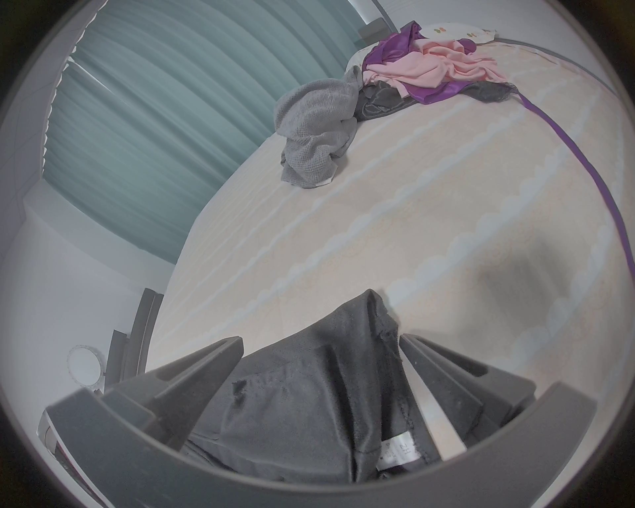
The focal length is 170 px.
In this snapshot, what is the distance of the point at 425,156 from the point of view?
0.491ft

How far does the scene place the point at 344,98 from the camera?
0.231 meters

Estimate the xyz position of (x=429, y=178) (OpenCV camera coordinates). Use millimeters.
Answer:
(106, -72, 136)

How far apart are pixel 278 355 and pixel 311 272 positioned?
3.30 inches

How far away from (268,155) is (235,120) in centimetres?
85.8

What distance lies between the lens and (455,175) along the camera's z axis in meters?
0.120

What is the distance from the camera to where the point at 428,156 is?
0.147 meters

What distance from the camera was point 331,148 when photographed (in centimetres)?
21.3

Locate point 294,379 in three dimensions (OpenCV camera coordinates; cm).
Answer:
(-1.7, 9.4, 11.2)

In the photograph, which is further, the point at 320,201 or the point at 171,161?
the point at 171,161

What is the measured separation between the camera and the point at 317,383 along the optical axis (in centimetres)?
10.2

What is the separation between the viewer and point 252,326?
0.188m

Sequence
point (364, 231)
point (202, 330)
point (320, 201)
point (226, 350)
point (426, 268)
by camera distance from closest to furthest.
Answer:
1. point (226, 350)
2. point (426, 268)
3. point (364, 231)
4. point (320, 201)
5. point (202, 330)

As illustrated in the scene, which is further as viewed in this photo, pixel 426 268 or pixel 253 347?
pixel 253 347

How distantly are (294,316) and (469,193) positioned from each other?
0.189 m

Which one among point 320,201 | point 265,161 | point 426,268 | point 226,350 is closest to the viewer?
point 226,350

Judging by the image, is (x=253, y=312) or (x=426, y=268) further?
(x=253, y=312)

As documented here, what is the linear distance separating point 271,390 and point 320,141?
0.941ft

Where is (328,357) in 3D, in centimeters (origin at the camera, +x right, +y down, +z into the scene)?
(0.8, 7.2, 11.0)

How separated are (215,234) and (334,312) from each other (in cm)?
51.5

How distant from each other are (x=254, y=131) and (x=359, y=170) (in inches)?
53.04

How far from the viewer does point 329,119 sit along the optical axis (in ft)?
0.747

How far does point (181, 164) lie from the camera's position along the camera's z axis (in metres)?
1.139
